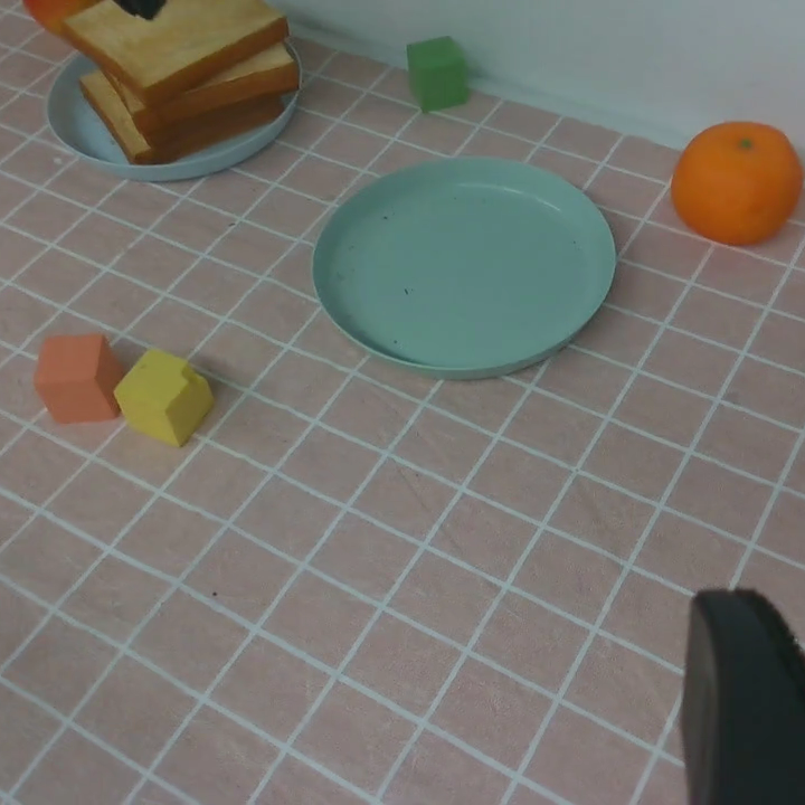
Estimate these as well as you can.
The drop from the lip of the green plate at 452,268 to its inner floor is 13 mm.
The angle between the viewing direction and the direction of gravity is 39 degrees.
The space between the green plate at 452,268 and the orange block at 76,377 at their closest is 124 mm.
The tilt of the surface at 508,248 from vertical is 90 degrees.
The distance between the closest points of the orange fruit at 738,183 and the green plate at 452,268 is 42 mm.
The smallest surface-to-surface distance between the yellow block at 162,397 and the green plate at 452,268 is 89 mm.
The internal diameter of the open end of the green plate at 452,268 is 167 mm.
